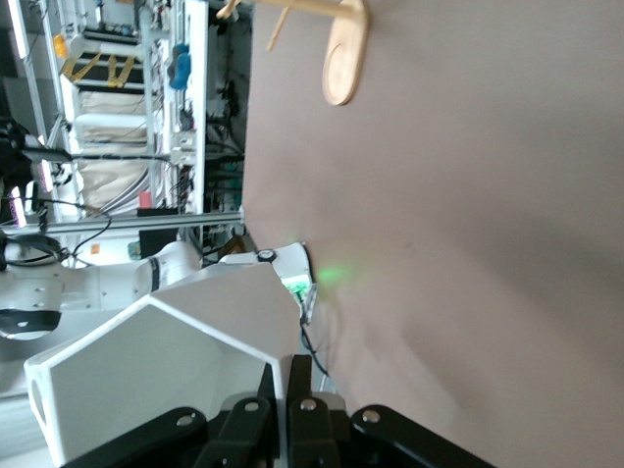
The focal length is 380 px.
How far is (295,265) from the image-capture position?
1.067m

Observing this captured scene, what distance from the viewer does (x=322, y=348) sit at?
1.070 metres

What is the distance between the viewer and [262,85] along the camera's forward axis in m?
1.359

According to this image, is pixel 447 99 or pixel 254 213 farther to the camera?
pixel 254 213

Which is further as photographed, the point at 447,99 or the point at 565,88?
the point at 447,99

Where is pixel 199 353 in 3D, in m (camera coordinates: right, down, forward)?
(-0.063, 0.067, 0.212)

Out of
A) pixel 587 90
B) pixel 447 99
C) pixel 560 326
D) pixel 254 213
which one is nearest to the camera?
pixel 587 90

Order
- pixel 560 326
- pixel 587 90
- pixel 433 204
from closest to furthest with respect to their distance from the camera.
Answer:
pixel 587 90, pixel 560 326, pixel 433 204

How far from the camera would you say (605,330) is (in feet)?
1.328

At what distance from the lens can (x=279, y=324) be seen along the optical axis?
0.170 meters

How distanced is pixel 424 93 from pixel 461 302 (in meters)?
0.347

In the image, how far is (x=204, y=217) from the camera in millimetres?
1848

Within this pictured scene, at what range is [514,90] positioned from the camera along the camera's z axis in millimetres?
482

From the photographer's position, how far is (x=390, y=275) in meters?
0.748

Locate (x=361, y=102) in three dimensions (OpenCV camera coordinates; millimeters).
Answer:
(104, -277, 799)

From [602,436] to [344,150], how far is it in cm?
66.9

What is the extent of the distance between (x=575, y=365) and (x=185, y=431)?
487 millimetres

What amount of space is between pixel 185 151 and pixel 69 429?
3129 millimetres

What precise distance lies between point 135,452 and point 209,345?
0.127m

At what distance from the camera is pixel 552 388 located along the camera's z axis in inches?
18.21

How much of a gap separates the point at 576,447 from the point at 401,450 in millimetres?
496

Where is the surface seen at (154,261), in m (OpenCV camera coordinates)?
(-0.374, 0.065, 0.902)

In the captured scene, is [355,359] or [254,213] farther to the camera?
[254,213]
